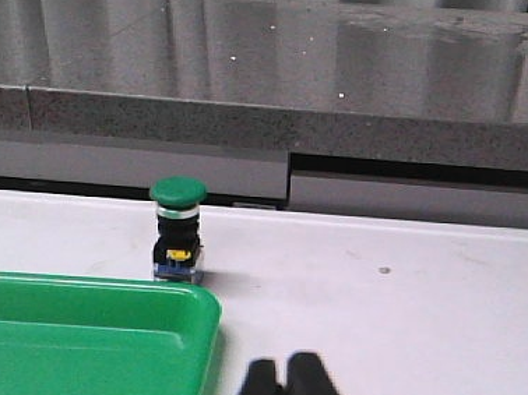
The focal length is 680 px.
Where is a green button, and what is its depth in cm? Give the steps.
Pixel: (173, 191)
Endpoints: (150, 192), (206, 192)
Span in pixels = 206 - 150 = 56 px
Actual span ≈ 3.7 cm
Distance = focal length · actual span / span in pixels = 680 · 3.7 / 56 = 44.9 cm
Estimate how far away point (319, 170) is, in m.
0.610
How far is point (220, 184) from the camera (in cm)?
61.0
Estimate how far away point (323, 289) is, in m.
0.498
